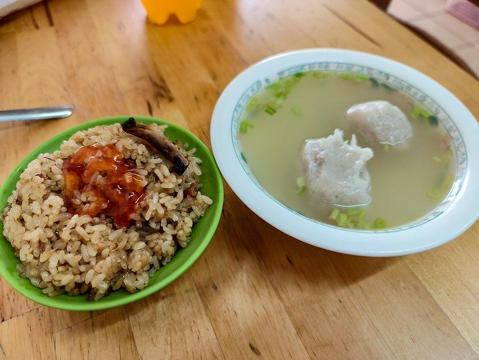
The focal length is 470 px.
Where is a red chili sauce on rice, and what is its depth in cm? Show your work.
Position in the image: (102, 184)
Endpoints: (66, 159), (138, 209)
Span in the image = √((138 - 66)² + (209 - 159)²) = 88 px
Real span ≈ 4.0 cm
Distance from the camera = focal length × real span / span in the image = 470 × 4.0 / 88 = 21.4 cm
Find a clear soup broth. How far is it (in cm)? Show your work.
Position in the image: (324, 114)
Endpoints: (242, 114), (452, 183)
Span in the image = √((452 - 242)² + (183 - 114)²) = 221 px
Real span ≈ 13.3 cm
Distance from the camera = focal length × real span / span in the image = 470 × 13.3 / 221 = 28.3 cm
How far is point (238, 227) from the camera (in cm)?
25.0
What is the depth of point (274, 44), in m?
0.36
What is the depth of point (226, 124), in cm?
25.4
